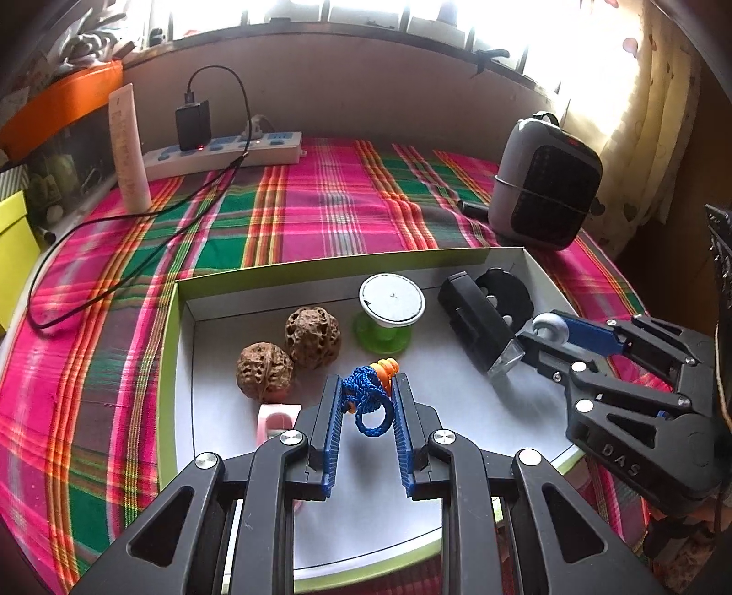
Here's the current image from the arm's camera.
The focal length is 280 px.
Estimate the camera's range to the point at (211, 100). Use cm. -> ~32.6 cm
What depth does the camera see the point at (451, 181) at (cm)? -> ~34.6 cm
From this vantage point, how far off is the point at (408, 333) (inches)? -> ~6.5 in
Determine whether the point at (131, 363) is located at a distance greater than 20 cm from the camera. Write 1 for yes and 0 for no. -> 0
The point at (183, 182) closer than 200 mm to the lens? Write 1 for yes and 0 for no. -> 0
